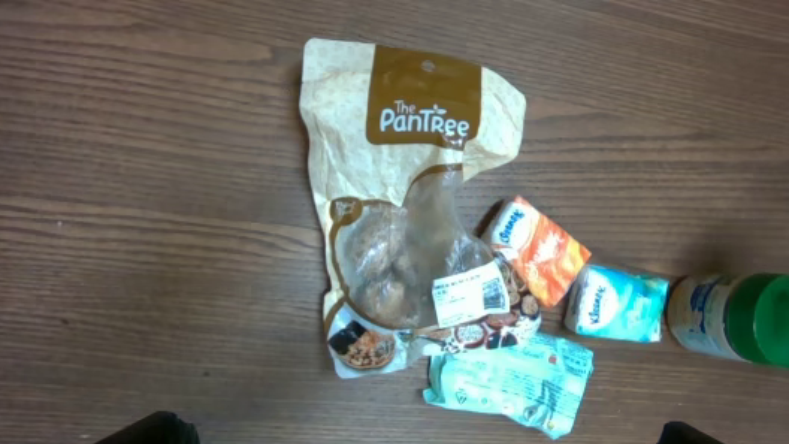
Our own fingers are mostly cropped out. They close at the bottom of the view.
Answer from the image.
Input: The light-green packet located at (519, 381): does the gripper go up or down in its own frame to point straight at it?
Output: Go down.
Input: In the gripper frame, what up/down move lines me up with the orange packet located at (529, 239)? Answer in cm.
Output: You'd move 6.1 cm down.
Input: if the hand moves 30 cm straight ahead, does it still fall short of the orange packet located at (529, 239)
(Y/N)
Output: N
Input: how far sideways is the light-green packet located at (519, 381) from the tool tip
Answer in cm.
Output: That's 7.1 cm right.
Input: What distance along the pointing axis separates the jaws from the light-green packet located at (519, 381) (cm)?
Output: It's 20.7 cm.
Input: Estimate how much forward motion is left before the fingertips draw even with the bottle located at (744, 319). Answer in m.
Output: Looks like 0.214 m.
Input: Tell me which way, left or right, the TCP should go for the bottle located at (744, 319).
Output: For the bottle located at (744, 319), it's right.
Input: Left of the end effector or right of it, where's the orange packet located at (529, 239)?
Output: Right, that's it.
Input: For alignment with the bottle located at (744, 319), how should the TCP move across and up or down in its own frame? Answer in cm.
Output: It's 22.5 cm right and 10.4 cm down in the gripper's frame.
